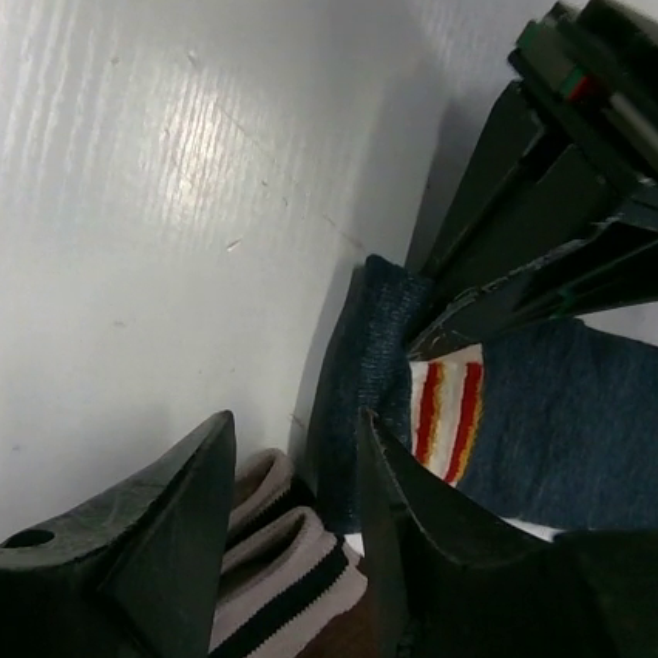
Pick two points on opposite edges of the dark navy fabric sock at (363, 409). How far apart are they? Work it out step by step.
Actual size ≈ 8.8 cm
Opposite edges: (343, 532), (388, 262)
Size in the image = √((388 − 343)² + (532 − 262)²) = 274 px
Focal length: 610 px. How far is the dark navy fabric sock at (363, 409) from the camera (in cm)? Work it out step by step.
Distance = focal length × actual size ÷ size in the image = 610 × 8.8 ÷ 274 = 19.6 cm
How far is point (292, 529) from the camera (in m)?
0.194
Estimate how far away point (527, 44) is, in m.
0.157
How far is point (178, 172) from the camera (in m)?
0.166
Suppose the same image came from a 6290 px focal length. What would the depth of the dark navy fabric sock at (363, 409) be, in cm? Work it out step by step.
Distance = focal length × actual size ÷ size in the image = 6290 × 8.8 ÷ 274 = 202.0 cm
